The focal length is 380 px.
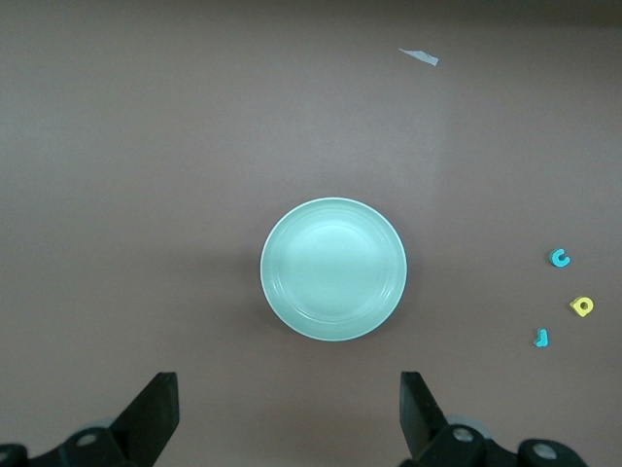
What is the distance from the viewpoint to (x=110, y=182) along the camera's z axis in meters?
0.530

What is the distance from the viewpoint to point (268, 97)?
1.682 feet

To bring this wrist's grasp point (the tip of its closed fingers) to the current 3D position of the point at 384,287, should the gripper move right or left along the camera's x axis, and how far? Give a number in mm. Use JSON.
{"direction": "right", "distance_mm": 109}

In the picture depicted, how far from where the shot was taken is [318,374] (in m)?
0.554

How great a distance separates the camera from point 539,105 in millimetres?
507

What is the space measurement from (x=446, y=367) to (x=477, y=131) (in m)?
0.337

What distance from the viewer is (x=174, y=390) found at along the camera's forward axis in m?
0.147

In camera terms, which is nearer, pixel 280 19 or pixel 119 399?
pixel 280 19

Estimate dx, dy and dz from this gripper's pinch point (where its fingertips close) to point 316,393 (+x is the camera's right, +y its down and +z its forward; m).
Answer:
(0.014, 0.169, 0.393)

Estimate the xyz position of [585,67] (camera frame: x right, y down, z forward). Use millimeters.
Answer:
(363, -228, 500)

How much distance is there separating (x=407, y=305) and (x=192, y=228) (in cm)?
32.6

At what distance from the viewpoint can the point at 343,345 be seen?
549 mm

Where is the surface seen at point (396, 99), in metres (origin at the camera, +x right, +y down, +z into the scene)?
(0.111, -0.187, 0.510)

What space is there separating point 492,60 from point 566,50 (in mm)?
98

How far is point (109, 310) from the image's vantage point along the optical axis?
1.806 feet

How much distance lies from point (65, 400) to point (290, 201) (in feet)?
1.497

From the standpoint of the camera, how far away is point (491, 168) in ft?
1.697

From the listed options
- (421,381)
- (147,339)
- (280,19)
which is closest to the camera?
(421,381)

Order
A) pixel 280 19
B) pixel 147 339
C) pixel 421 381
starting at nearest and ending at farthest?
1. pixel 421 381
2. pixel 280 19
3. pixel 147 339

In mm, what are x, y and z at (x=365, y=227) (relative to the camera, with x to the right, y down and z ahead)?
(72, -15, 520)

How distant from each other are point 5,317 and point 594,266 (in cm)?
86.0

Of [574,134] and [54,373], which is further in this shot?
[54,373]

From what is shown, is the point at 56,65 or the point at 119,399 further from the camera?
the point at 119,399

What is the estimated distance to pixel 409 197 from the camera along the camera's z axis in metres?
0.524

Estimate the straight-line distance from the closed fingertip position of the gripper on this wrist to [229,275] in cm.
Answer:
39.3

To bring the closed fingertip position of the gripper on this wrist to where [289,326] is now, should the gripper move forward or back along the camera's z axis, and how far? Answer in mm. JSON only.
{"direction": "forward", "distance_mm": 383}

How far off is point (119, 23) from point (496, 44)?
0.509 metres
